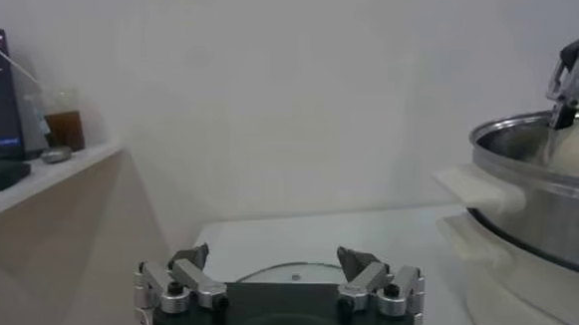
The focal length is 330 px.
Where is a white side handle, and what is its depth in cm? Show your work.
Pixel: (486, 193)
Opposite edges: (442, 171), (520, 211)
Size in pixels = √((520 − 442)² + (211 − 171)²) = 88 px
Physical size ≈ 7.9 cm
Distance from the camera = focal length × physical size / size in pixels = 330 × 7.9 / 88 = 29.6 cm
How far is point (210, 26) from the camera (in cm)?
63.3
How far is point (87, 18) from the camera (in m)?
0.656
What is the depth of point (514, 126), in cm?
39.2
